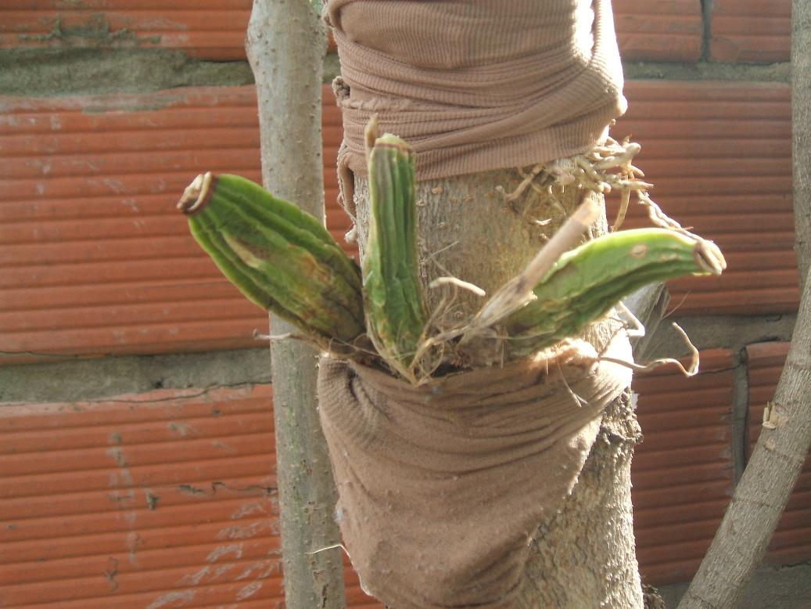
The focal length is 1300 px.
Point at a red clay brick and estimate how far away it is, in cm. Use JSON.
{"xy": [681, 466], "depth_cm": 97.4}
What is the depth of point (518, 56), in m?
0.495
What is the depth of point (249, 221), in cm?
46.0
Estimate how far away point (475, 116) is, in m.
0.497
